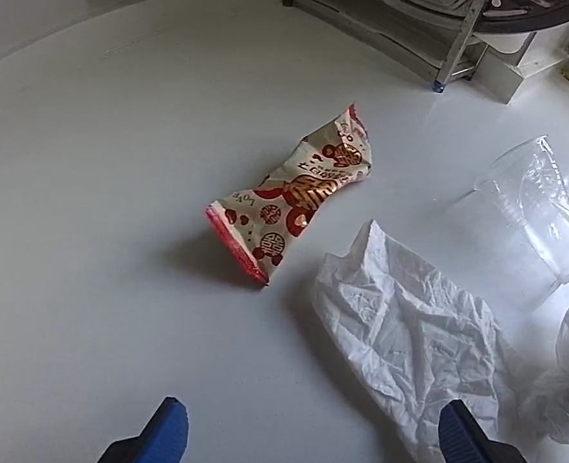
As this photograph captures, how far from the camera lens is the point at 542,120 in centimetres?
37.0

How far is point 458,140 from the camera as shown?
0.986ft

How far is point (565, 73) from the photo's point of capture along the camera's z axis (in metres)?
0.501

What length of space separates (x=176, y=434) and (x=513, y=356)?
0.179 meters

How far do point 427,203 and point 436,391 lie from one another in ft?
0.426

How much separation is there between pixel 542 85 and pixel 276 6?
0.368m

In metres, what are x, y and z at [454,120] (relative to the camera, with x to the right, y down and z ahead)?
(0.147, -0.104, 0.318)

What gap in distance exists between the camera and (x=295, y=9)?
0.416 m

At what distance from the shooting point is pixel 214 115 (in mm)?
269

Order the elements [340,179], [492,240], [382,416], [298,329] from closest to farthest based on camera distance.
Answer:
[382,416] → [298,329] → [340,179] → [492,240]

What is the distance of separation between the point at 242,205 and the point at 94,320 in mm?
91

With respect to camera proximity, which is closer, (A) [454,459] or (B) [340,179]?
(A) [454,459]

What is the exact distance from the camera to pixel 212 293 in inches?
7.38

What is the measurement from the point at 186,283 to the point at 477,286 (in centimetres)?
16.5

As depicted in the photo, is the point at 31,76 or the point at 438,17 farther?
the point at 438,17

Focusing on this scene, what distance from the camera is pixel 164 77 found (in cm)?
29.4

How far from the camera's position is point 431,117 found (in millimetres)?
312

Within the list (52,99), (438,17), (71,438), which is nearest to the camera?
(71,438)

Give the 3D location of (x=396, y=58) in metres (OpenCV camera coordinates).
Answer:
(0.109, -0.180, 0.365)

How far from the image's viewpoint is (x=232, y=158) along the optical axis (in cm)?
24.5

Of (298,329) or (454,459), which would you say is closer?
(454,459)

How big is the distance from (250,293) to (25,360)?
0.390ft

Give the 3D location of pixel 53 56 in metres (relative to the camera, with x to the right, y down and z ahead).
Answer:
(-0.199, -0.160, 0.276)
